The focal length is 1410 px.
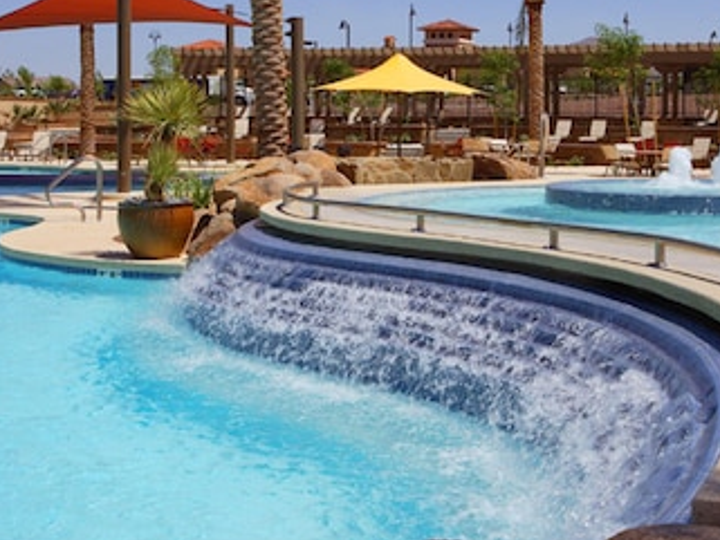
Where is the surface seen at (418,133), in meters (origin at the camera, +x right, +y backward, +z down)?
(1.78, -43.00, -4.17)

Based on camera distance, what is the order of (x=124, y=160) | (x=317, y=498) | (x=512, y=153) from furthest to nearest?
(x=512, y=153) → (x=124, y=160) → (x=317, y=498)

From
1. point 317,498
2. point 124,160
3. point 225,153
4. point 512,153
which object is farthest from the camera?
point 225,153

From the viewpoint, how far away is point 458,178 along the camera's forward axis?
22.9m

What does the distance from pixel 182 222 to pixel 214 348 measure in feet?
12.8

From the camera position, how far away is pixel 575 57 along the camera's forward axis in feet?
194

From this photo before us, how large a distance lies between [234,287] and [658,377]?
562 centimetres

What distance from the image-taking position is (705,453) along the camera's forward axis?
18.0 feet

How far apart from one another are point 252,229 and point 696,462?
8.09m

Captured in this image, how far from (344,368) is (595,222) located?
5.64 m

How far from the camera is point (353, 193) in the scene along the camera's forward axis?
17.8 metres

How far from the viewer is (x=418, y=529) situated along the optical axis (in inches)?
258

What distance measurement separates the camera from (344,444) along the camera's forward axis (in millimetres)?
8149

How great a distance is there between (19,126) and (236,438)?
44624 mm

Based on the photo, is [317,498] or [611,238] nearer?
[317,498]

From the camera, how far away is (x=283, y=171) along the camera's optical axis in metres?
17.6

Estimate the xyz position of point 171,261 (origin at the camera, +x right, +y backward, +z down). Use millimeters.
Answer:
(-1966, -14868, -92)

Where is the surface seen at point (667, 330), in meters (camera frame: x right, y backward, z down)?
(1.65, -7.45, 0.32)

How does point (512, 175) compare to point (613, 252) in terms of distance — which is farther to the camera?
point (512, 175)

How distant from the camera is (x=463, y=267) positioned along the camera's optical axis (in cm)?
1005

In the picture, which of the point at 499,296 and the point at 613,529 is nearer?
the point at 613,529

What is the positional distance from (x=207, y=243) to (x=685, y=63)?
5088 centimetres

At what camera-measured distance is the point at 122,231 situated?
1500cm
